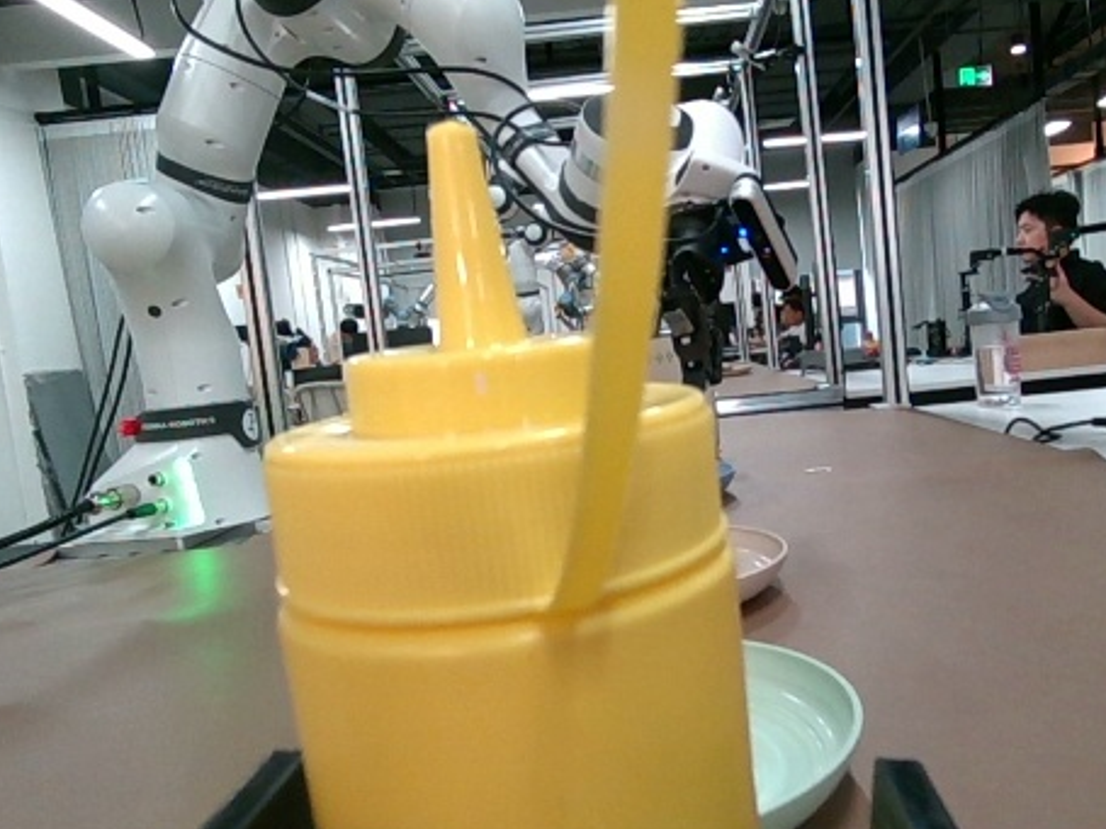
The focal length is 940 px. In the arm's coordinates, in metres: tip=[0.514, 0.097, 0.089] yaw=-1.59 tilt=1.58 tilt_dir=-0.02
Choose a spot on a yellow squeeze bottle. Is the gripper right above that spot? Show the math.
Yellow squeeze bottle: pixel (528, 762)
Going straight down, the gripper lands: below the picture
Error right in the picture ≈ -0.003 m
Error up in the picture ≈ -0.053 m, after correcting for the viewing angle (in raw pixels, the point is above the landing spot)
Picture right, in the arm's axes = (cos(yaw), sin(yaw)) = (cos(-1.59), sin(-1.59)) = (-0.019, -1.000)
Picture up, in the arm's axes = (-sin(yaw), cos(yaw)) = (1.000, -0.019)
Move = error right × picture right + error up × picture up = -0.003 × (-0.019, -1.000) + (-0.053) × (1.000, -0.019) = (-0.053, 0.004) m
Target = tip + move = (0.514, 0.097) + (-0.053, 0.004) = (0.461, 0.101) m
Distance to move = √((-0.053)² + 0.004²) = 0.053 m
Lined up (within 0.02 m)? 0.053 ≥ 0.02, so no
